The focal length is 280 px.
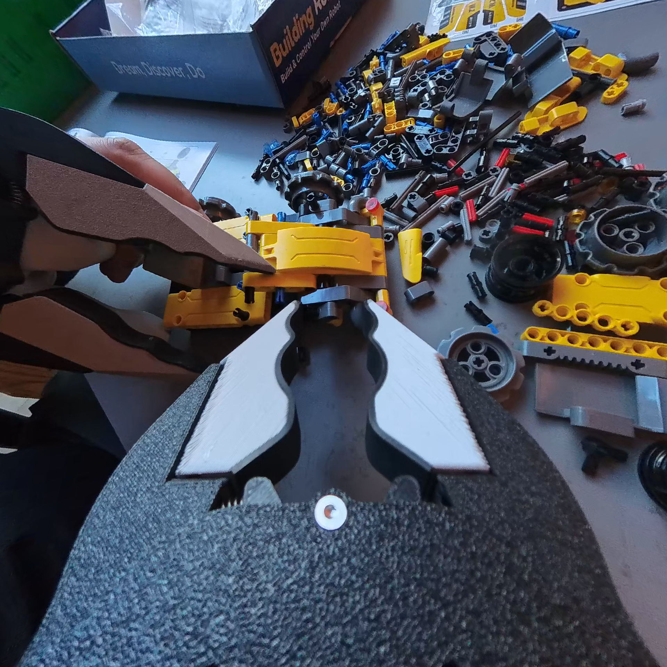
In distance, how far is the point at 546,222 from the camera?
0.158m

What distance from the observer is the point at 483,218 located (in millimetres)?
170

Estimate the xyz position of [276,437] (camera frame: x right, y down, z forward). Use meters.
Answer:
(-0.014, 0.026, 0.069)

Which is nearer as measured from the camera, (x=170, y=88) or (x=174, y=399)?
(x=174, y=399)

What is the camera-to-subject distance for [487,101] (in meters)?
0.204

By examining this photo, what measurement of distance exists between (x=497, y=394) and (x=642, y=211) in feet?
0.377

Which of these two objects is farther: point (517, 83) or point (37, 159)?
point (517, 83)

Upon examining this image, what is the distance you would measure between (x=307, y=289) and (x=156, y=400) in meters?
0.137

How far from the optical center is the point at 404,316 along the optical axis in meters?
0.167

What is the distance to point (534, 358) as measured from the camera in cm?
14.0

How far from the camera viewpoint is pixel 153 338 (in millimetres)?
149

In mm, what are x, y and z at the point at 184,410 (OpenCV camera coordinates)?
(-41, 21, 77)

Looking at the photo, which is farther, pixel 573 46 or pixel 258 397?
pixel 573 46

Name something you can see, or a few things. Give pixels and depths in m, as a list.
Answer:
- blue box (173, 68): 0.276 m
- booklet (180, 158): 0.287 m
- model (317, 249): 0.146 m

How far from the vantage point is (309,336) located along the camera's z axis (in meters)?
0.181

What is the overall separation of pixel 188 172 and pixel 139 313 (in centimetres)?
18.1

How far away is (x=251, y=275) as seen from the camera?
0.150 meters

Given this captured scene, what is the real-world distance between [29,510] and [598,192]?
452 millimetres
